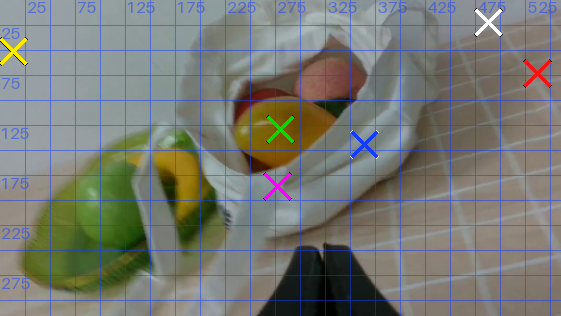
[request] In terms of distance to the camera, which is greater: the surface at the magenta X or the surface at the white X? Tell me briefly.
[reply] The surface at the white X is the more distant one.
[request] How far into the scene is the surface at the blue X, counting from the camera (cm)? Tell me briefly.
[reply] 35.6 cm or so.
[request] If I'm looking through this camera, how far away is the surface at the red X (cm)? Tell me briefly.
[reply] 47.0 cm from the camera.
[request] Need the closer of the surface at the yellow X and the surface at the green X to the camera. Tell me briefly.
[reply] It looks like the surface at the green X is nearer.
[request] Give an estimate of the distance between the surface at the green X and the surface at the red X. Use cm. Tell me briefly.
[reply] I get 28.0 cm.
